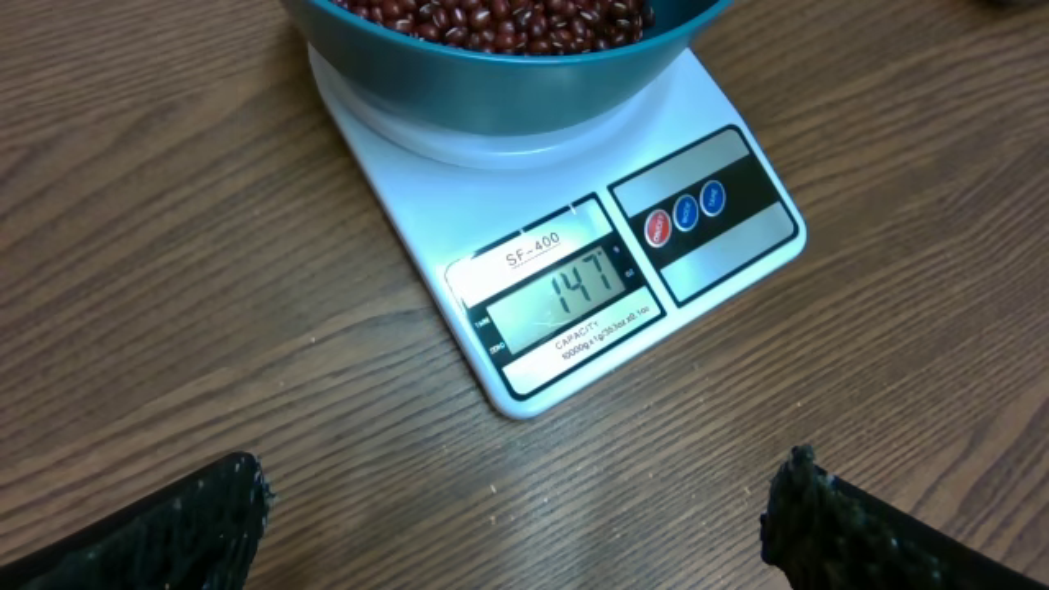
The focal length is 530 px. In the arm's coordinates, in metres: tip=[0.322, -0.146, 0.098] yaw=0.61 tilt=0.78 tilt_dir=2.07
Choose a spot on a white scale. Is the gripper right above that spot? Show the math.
White scale: pixel (587, 230)
Spot straight below the gripper: (491, 477)
Gap right in the picture ≈ 0.033 m
Gap up in the picture ≈ 0.091 m
Picture right, in the arm's axes = (cos(yaw), sin(yaw)) = (cos(0.61), sin(0.61)) = (0.820, 0.573)
Picture up, in the arm's axes = (-sin(yaw), cos(yaw)) = (-0.573, 0.820)
Move = gap right × picture right + gap up × picture up = 0.033 × (0.820, 0.573) + 0.091 × (-0.573, 0.820) = (-0.025, 0.094) m
New position = tip + move = (0.322, -0.146) + (-0.025, 0.094) = (0.297, -0.052) m
Distance to move = √((-0.025)² + 0.094²) = 0.097 m
Lined up (within 0.02 m)? 0.097 ≥ 0.02, so no
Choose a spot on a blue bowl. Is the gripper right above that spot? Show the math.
Blue bowl: pixel (456, 89)
Spot straight below the gripper: (491, 477)
Gap right in the picture ≈ -0.017 m
Gap up in the picture ≈ 0.098 m
Picture right, in the arm's axes = (cos(yaw), sin(yaw)) = (cos(0.61), sin(0.61)) = (0.820, 0.573)
Picture up, in the arm's axes = (-sin(yaw), cos(yaw)) = (-0.573, 0.820)
Move = gap right × picture right + gap up × picture up = -0.017 × (0.820, 0.573) + 0.098 × (-0.573, 0.820) = (-0.070, 0.071) m
New position = tip + move = (0.322, -0.146) + (-0.070, 0.071) = (0.252, -0.075) m
Distance to move = √((-0.070)² + 0.071²) = 0.100 m
Lined up (within 0.02 m)? 0.100 ≥ 0.02, so no
